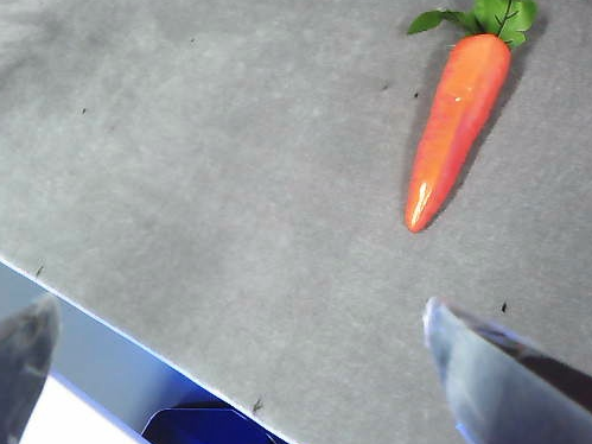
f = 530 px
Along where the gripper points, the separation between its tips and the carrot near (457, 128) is 9 in.
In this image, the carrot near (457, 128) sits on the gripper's right.
